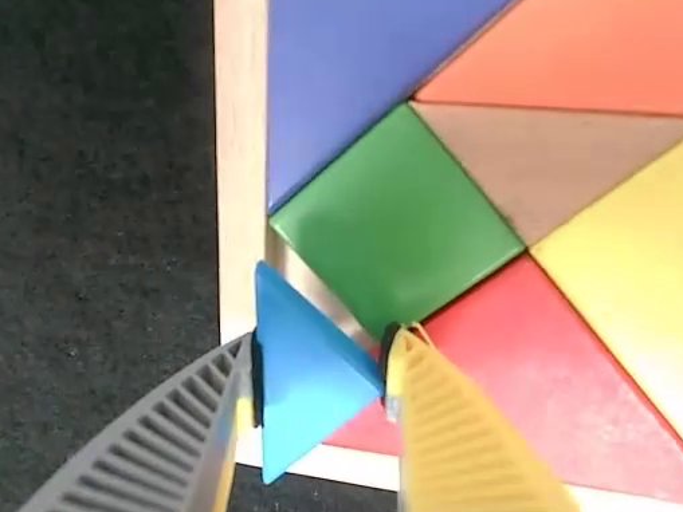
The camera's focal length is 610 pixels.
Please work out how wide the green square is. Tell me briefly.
Measured across, the green square comes to 35 mm.
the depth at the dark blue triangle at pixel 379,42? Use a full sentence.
The dark blue triangle at pixel 379,42 is at a depth of 109 mm.
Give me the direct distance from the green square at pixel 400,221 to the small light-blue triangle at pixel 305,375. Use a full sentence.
The green square and the small light-blue triangle at pixel 305,375 sit about 35 mm from each other.
